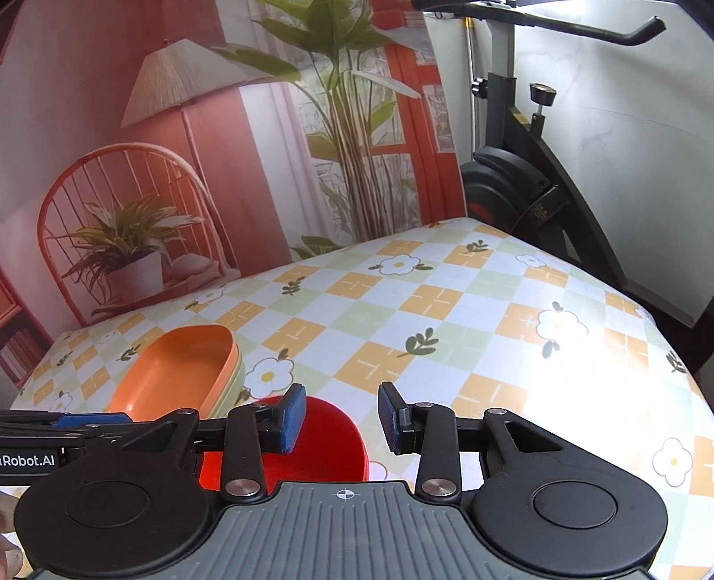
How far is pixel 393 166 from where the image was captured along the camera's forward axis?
2.045 feet

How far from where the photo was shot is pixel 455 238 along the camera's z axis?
486mm

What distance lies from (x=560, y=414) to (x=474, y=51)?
112.5cm

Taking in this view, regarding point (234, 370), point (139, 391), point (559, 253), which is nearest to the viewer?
point (234, 370)

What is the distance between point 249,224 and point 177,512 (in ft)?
2.125

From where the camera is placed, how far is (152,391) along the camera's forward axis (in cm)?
32.6

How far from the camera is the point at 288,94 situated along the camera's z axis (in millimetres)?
515

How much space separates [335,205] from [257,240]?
0.174 m

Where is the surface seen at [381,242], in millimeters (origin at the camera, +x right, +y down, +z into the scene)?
(66, -115, 544)

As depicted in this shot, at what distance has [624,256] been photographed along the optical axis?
64.8 centimetres

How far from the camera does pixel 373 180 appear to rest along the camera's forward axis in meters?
0.635

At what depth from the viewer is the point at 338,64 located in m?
0.501

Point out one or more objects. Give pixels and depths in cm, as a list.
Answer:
- red bowl [330, 442]: 20.7 cm
- printed backdrop [223, 156]: 54.6 cm
- checkered tablecloth [446, 321]: 33.7 cm

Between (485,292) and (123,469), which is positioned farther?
(485,292)

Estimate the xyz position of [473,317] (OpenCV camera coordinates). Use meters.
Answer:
(0.139, 0.007, 0.332)

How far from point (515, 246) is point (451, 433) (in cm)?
44.5

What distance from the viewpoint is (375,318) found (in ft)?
1.214

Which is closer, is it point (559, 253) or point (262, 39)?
point (262, 39)
